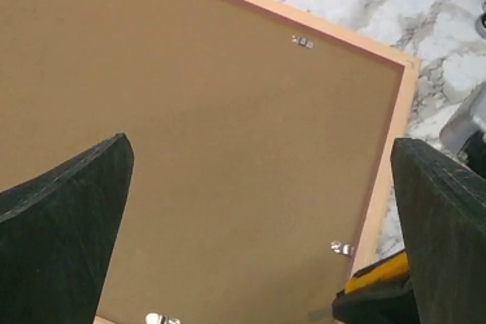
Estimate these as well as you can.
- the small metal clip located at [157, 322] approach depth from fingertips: 2.5 centimeters
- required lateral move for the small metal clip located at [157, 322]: left
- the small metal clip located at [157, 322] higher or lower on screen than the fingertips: lower
